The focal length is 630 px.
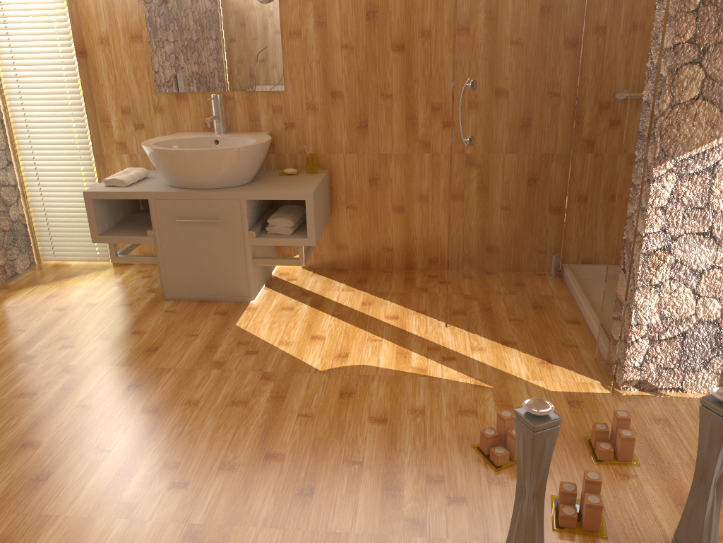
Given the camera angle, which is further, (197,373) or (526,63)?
(526,63)

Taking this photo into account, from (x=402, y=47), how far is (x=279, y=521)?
232cm

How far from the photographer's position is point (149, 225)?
3.27m

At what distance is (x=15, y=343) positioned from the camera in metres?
2.80

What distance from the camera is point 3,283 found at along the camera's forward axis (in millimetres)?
3437

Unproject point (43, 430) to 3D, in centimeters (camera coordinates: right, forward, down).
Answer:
(-111, 218, 55)

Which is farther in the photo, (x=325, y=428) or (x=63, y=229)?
(x=63, y=229)

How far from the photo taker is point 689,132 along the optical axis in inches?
76.8

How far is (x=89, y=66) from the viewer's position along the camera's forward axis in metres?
3.32

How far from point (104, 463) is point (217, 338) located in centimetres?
88

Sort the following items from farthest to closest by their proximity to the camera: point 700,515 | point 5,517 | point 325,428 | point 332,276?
point 332,276
point 325,428
point 5,517
point 700,515

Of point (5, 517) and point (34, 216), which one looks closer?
point (5, 517)

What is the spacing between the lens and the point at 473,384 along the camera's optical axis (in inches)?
94.2

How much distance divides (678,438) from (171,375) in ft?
6.13

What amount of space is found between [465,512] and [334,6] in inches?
95.4

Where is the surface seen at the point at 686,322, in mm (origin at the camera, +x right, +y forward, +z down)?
(1129, 2175, 175)

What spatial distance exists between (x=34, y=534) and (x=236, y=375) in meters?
0.93

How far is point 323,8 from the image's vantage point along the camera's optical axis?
10.2ft

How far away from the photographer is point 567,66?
296 centimetres

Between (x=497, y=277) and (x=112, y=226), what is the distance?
1984mm

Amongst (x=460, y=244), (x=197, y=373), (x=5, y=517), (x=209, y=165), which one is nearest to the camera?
(x=5, y=517)

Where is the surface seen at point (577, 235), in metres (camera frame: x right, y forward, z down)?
(1.17, 3.38, -0.19)

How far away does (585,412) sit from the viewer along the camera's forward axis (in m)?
2.21
